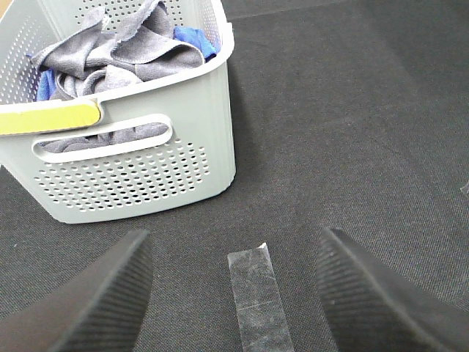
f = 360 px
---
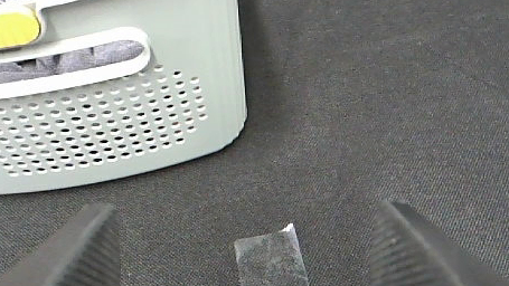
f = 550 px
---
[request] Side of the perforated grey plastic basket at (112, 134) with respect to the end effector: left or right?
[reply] left
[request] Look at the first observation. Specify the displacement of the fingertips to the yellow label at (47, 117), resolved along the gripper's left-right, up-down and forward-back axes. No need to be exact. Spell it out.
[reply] one hundred forty-four millimetres to the left, one millimetre up and one hundred eighty-two millimetres forward
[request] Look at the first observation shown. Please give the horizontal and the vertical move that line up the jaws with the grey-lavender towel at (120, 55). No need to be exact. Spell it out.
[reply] one hundred thirty-seven millimetres to the left and thirty-three millimetres up
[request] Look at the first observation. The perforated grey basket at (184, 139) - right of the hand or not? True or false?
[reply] false
